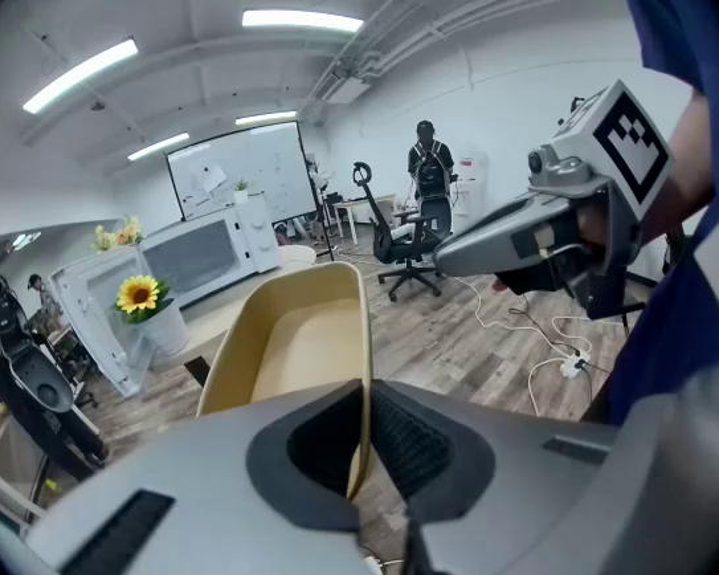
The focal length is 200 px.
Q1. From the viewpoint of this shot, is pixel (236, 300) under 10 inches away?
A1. No

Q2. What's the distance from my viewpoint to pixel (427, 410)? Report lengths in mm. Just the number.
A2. 70

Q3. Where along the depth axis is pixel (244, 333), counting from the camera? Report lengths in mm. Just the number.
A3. 159

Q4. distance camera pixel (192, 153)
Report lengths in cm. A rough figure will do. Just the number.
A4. 119

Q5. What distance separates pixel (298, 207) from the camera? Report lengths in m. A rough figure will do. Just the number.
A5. 1.79

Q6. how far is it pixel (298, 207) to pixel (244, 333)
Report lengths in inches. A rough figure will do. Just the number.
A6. 74

